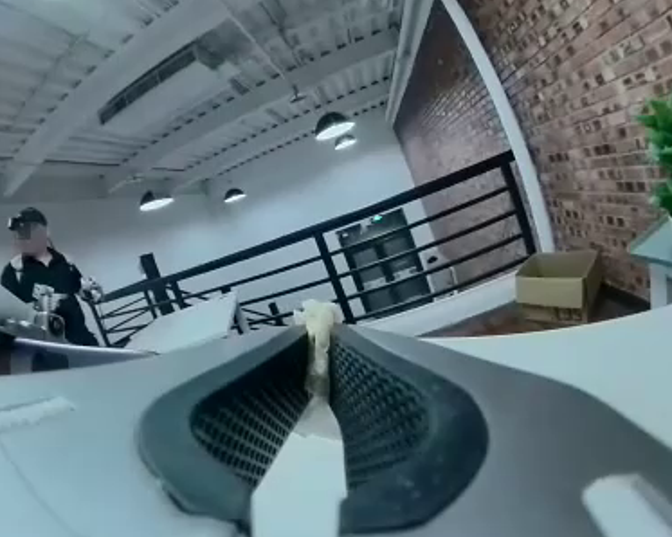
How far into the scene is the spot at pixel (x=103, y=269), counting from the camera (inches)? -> It's roughly 135.4 inches from the lens.
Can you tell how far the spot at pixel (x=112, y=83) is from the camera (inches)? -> I'd say 51.8 inches.
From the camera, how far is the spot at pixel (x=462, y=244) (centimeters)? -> Approximately 393.9 centimeters.
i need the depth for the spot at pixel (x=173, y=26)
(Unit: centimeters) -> Roughly 114.7 centimeters from the viewpoint.
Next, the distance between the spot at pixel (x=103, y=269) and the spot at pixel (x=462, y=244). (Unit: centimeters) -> ~544.3 centimeters
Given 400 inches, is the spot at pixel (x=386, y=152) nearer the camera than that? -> Yes.
